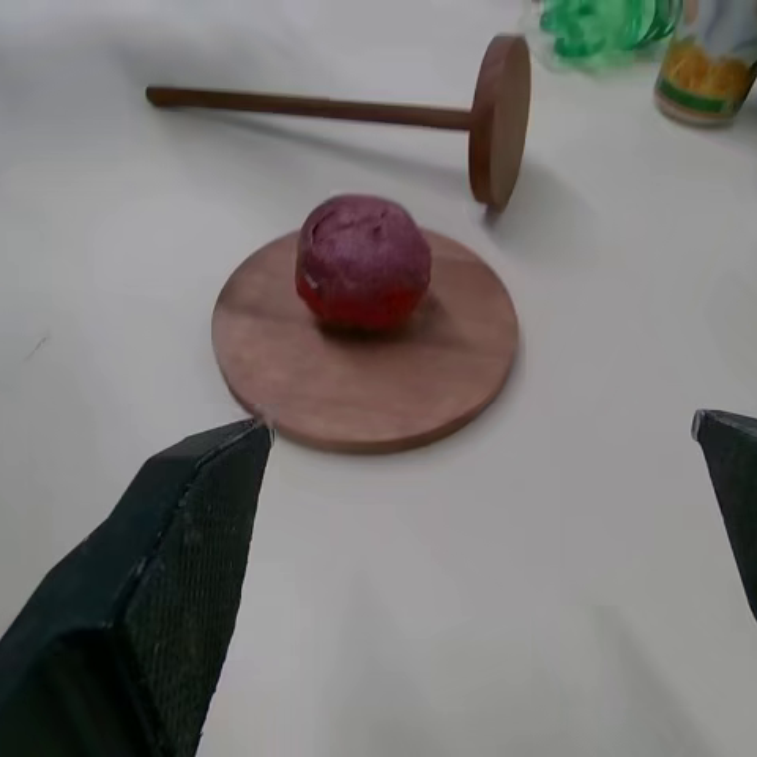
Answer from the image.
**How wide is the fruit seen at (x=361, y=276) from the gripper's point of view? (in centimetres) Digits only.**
5.5

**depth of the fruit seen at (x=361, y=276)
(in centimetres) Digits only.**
25.2

